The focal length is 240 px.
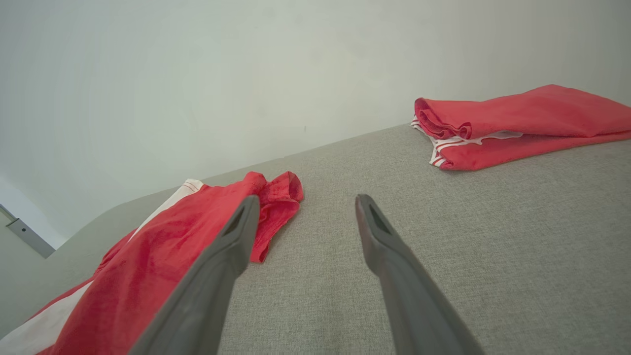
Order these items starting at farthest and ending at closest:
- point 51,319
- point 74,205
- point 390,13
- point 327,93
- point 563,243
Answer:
point 74,205
point 327,93
point 390,13
point 51,319
point 563,243

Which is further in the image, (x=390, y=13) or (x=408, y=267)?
(x=390, y=13)

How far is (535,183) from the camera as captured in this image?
0.21 metres

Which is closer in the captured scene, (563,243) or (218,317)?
(218,317)

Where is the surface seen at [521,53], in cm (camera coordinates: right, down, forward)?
(43.4, -29.9, 48.5)

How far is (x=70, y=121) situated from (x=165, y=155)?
30.4cm

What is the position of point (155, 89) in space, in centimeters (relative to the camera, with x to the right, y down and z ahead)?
(-41.2, -27.3, 60.9)

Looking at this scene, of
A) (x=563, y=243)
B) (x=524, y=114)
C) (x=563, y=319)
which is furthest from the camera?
(x=524, y=114)

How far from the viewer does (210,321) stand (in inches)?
2.55

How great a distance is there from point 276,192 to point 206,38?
0.48 m

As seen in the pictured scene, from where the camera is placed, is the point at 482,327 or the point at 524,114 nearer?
the point at 482,327

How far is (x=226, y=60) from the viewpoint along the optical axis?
0.56 metres

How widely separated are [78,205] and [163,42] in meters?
0.74

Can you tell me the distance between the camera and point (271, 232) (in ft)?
0.83

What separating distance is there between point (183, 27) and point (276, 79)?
233 millimetres

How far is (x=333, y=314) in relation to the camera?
0.18m

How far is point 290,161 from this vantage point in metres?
0.44

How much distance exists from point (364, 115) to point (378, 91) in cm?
6.1

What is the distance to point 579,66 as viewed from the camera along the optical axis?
480 millimetres

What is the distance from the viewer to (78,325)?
0.626 ft

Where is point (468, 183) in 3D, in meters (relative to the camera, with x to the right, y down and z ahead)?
(0.153, -0.013, 0.239)

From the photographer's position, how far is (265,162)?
489mm

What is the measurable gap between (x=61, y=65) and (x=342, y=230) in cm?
87.6
